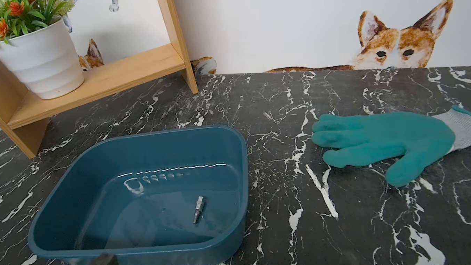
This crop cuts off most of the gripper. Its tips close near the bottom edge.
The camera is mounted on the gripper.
<question>how far forward must the claw go to be level with the glove at pixel (369, 139)
Give it in inches.</question>
<answer>8.9</answer>
<question>What distance is the dark teal plastic storage box at pixel (120, 204) from the camera at? Give it in inches.</question>
<answer>13.4</answer>
<question>Camera view: the glove at pixel (369, 139) left or right of the gripper?</question>
<answer>right</answer>
<question>How far apart sideways are the gripper tips and the dark teal plastic storage box at pixel (120, 204), and in what direction? Give it in inches. Use signs: + is right.</question>
<answer>-6.4</answer>
